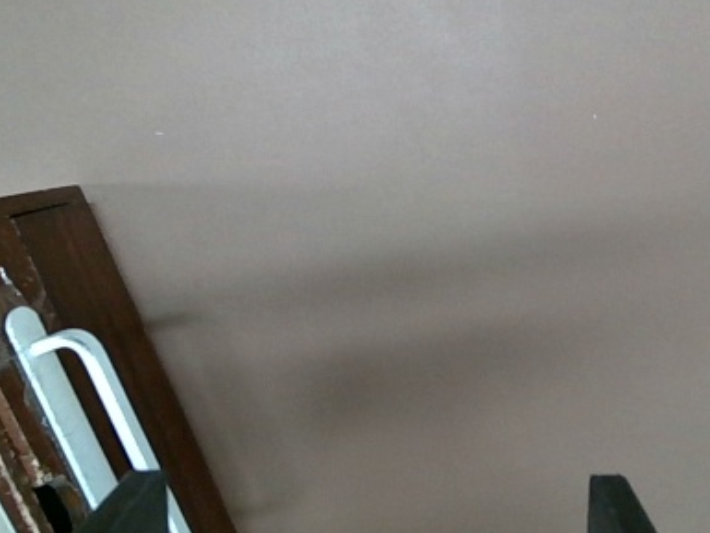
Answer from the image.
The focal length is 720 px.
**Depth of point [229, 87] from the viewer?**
54.8 centimetres.

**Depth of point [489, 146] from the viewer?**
54.7 centimetres.

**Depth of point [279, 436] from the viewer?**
61.8 centimetres.

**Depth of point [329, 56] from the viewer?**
53.8 centimetres.

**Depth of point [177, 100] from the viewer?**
55.3 centimetres.

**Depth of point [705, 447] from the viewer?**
60.1 centimetres.

